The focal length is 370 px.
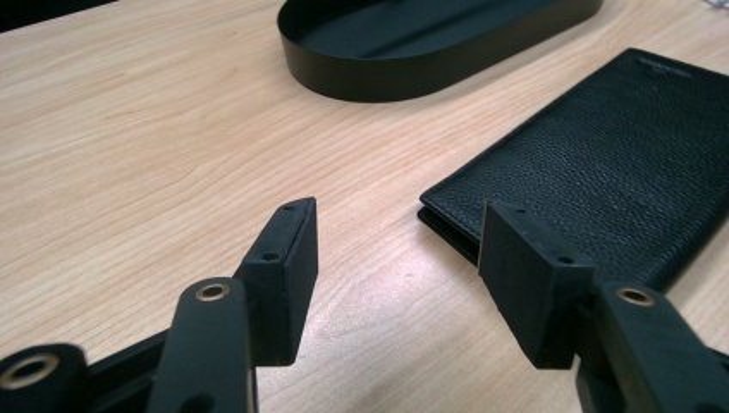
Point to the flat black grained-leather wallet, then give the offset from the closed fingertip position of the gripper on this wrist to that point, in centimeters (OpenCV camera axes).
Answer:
[619,155], offset (11.2, -3.2, 6.3)

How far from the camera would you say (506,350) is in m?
0.139

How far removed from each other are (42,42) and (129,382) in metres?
0.426

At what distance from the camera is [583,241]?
14.8cm

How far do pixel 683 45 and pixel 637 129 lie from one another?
0.142m

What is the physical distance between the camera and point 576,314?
0.232 feet

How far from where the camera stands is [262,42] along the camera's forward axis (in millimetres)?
315

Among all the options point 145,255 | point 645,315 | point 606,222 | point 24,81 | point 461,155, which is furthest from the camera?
point 24,81

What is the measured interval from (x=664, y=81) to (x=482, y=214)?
149mm

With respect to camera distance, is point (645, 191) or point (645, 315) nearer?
point (645, 315)

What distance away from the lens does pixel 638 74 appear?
21.6 cm

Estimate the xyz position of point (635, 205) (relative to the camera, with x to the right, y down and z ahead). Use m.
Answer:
(0.115, -0.001, 0.157)

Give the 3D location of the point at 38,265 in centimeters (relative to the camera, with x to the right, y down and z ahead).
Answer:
(-15.7, 2.8, 17.8)

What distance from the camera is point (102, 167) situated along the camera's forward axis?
222 mm

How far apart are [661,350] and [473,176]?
5.02 inches

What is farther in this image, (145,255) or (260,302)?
(145,255)

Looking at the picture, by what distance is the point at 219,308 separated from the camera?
6.3 centimetres

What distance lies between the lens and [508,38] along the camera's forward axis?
0.256 meters
